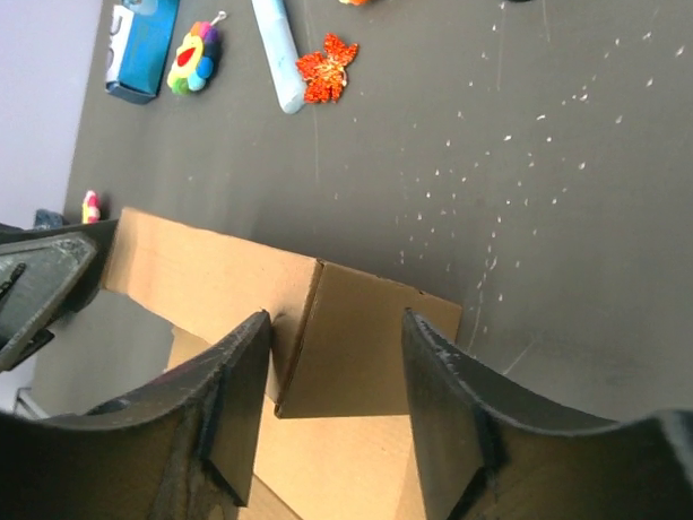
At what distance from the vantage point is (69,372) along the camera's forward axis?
1.806ft

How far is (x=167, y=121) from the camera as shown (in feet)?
1.512

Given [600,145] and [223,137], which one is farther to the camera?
[223,137]

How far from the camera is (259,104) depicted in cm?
34.5

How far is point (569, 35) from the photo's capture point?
0.187 metres

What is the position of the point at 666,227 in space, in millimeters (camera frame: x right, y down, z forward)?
(112, -11, 153)

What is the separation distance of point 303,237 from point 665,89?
0.645ft

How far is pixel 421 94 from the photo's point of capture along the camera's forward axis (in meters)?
0.237

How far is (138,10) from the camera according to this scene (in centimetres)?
47.4

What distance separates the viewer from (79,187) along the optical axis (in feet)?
2.109

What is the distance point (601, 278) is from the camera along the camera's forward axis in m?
0.164

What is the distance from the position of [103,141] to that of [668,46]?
0.631 metres

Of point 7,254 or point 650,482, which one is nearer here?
point 650,482

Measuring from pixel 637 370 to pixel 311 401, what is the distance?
0.113 meters

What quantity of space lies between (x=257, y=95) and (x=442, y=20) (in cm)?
16.7

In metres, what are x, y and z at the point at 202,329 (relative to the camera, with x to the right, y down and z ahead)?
(-0.058, 0.028, 0.179)

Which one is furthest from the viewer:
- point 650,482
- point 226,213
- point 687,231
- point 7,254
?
point 226,213
